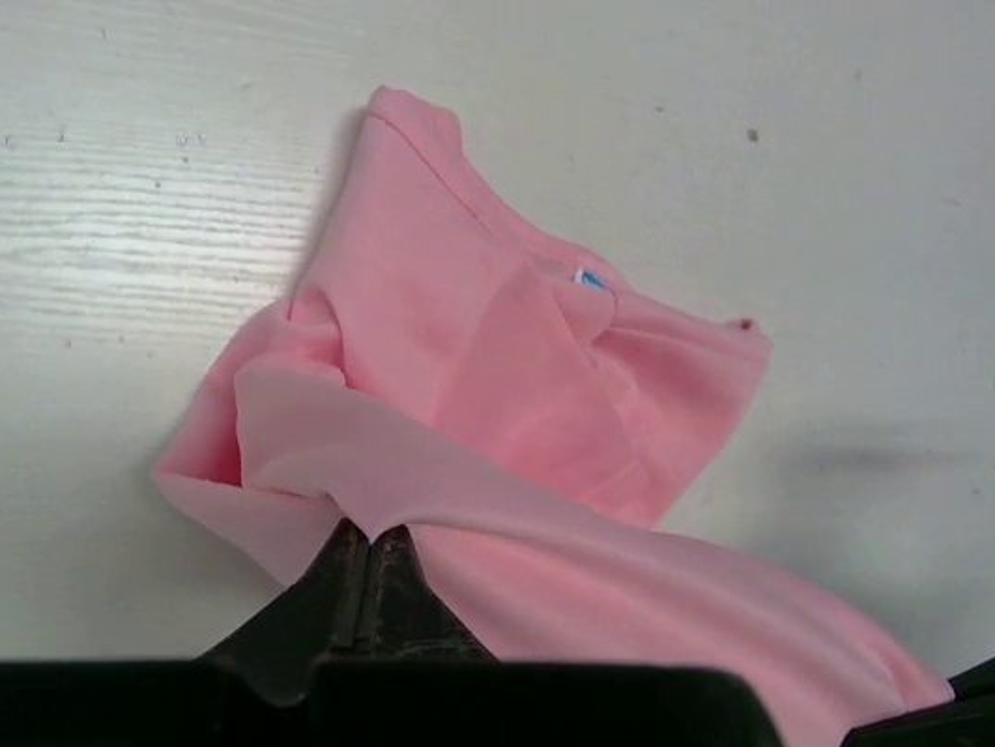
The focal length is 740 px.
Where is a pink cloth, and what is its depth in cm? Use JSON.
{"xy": [446, 388], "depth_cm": 31.0}
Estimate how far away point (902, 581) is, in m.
0.433
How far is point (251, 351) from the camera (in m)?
0.285
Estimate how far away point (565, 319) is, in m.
0.323
